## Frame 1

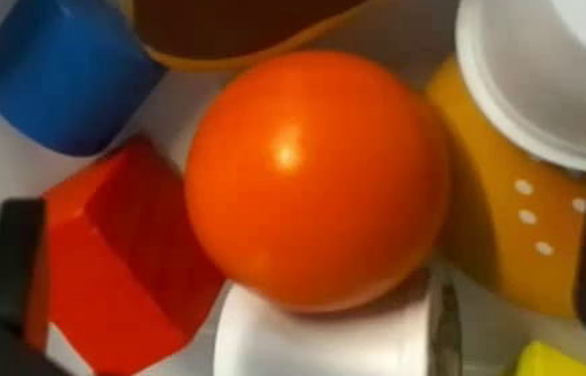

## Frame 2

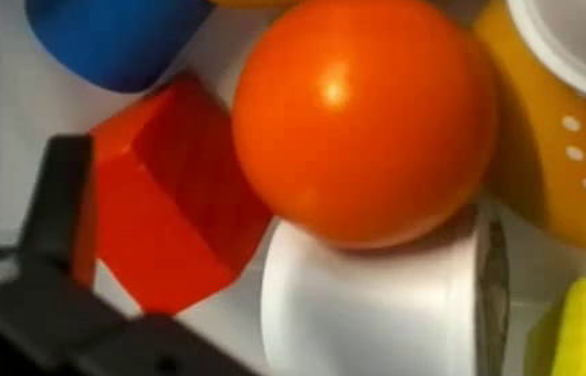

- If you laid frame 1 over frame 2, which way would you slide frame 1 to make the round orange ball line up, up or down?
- up
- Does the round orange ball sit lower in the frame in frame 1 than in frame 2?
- yes
